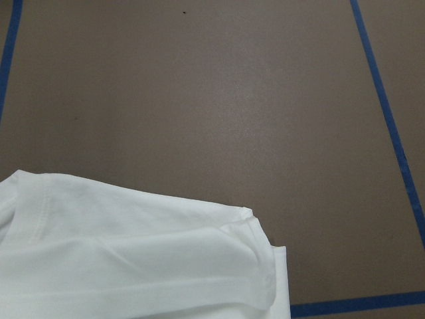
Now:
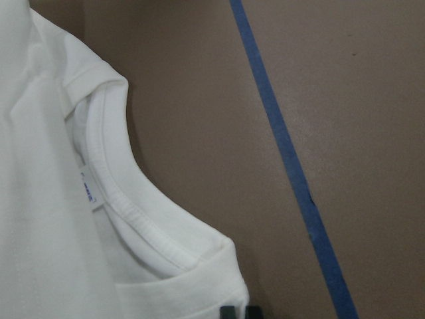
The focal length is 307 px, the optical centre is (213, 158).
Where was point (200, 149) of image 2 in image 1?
out of view
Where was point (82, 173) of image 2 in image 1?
out of view
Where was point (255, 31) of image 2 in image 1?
[11, 80]
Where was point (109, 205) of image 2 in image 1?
out of view
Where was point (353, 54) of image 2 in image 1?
[77, 117]
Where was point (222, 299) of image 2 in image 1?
out of view
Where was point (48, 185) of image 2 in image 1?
out of view
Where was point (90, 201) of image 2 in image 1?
out of view
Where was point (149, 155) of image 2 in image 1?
out of view
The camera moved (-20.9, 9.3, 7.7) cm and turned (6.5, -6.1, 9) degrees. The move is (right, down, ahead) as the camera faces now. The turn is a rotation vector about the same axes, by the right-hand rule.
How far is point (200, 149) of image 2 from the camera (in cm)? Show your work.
Match in image 1: out of view, so can't triangulate
Depth ~ 20.6 cm
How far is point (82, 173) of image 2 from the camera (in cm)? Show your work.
Match in image 1: out of view, so can't triangulate
Depth ~ 20.3 cm
